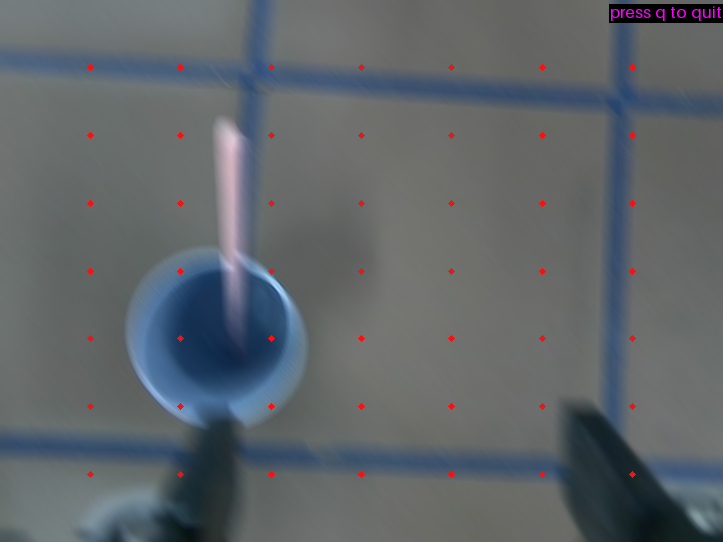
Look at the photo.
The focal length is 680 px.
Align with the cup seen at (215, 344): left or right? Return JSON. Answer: {"result": "left"}
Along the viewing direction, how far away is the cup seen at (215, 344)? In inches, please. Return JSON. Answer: {"result_in": 16.6}
